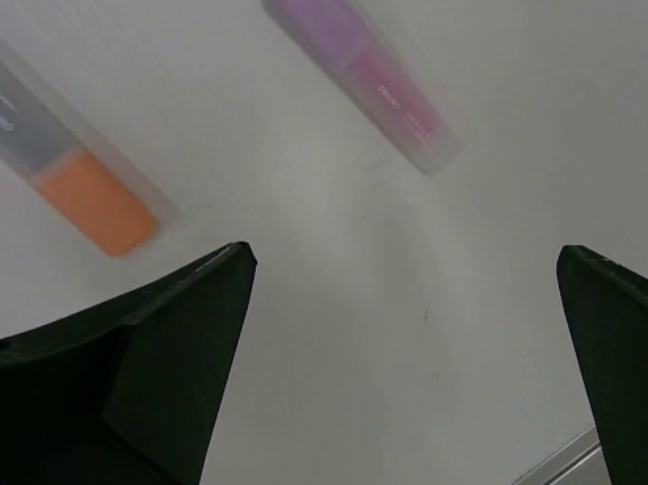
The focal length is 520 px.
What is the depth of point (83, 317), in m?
0.090
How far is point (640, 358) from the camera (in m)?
0.093
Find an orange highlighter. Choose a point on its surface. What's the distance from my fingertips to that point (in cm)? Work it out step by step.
Where the fingertips would meet: pixel (402, 252), depth ≈ 14.9 cm
Orange highlighter: pixel (26, 135), depth ≈ 19.2 cm
Ahead = object depth - fingertip depth = 19.2 - 14.9 = 4.3 cm
Right of the fingertips ≈ -14.1 cm
Down from the fingertips ≈ -3.8 cm
Straight-line distance = √(ahead² + right² + down²) = √(4.3² + (-14.1)² + (-3.8)²) = 15.2 cm
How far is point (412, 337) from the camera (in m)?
0.302
